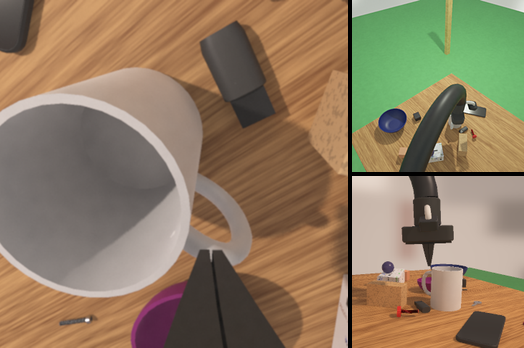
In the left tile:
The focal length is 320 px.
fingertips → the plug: 10.1 cm
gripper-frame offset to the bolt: left by 9.9 cm, down by 14.2 cm, forward by 10.8 cm
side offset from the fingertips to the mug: left by 6.3 cm
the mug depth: 20.1 cm
